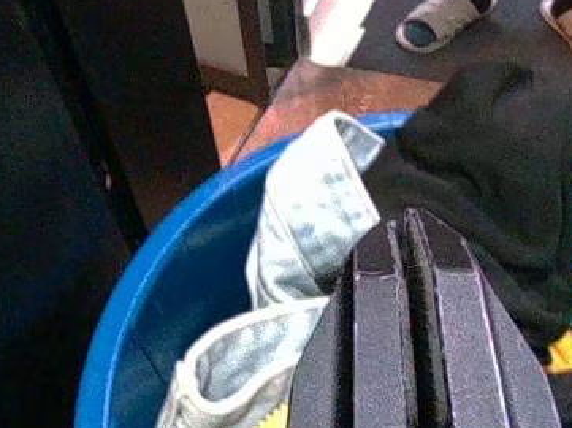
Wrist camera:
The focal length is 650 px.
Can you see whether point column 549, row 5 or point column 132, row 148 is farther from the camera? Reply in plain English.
Of point column 549, row 5 and point column 132, row 148, the camera is farther from point column 549, row 5.

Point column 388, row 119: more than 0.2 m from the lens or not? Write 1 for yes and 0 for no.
1

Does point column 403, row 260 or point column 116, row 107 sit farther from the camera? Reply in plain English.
Between point column 403, row 260 and point column 116, row 107, the greater distance from the camera belongs to point column 116, row 107.

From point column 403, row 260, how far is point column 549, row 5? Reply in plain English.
A straight line from point column 403, row 260 to point column 549, row 5 would be 1.354 m long.

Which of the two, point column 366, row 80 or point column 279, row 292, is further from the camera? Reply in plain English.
Of point column 366, row 80 and point column 279, row 292, the more remote from the camera is point column 366, row 80.

